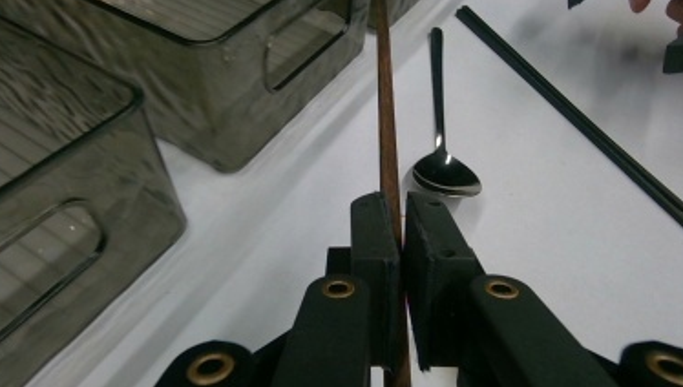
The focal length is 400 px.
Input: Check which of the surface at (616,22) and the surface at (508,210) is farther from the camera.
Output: the surface at (616,22)
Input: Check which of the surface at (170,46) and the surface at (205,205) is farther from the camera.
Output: the surface at (205,205)
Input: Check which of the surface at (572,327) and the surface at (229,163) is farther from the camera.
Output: the surface at (229,163)
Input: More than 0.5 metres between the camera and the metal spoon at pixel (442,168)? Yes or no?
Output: no
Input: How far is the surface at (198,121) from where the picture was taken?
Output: 0.186 metres
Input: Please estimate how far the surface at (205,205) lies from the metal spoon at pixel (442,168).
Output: 0.125 metres
